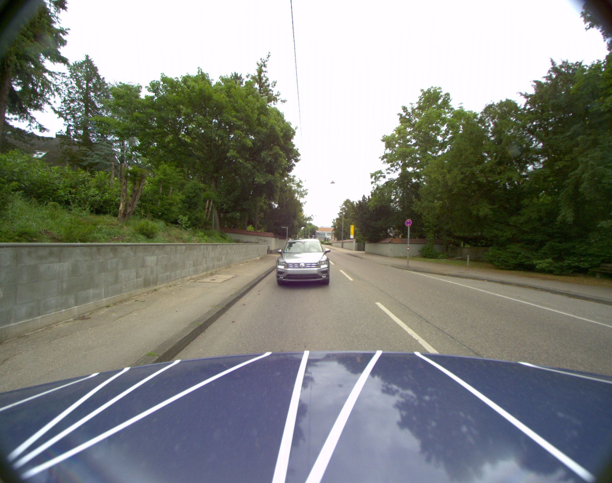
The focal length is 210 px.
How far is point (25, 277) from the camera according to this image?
117 inches

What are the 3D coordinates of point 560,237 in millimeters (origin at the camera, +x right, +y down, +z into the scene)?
(12969, -313, 10992)

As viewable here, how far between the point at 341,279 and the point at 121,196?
28.2 feet

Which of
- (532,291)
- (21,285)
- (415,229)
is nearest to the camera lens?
(21,285)

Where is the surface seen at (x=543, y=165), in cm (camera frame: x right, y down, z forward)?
(1309, -431, 1189)

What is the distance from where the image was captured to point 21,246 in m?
3.76

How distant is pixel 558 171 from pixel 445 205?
4841 millimetres

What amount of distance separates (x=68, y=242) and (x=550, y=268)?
18.1 m

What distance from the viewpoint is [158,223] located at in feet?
30.4

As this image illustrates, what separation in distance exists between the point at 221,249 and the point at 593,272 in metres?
16.8

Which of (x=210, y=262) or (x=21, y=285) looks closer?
(x=21, y=285)

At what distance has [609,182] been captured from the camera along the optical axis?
760 centimetres

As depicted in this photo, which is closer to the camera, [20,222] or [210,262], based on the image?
[20,222]

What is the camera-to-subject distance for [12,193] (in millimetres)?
5587

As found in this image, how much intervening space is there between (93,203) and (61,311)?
606cm

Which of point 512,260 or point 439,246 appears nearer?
point 512,260

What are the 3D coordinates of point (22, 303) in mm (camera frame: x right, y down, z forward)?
(-3903, 817, 2950)

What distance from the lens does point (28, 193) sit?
230 inches

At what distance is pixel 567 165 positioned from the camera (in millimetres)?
10795

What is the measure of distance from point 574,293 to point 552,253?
503cm

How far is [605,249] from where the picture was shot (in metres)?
9.45

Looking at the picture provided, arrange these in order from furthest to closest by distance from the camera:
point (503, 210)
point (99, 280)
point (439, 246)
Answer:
point (439, 246), point (503, 210), point (99, 280)

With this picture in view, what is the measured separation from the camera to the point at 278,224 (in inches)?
1030
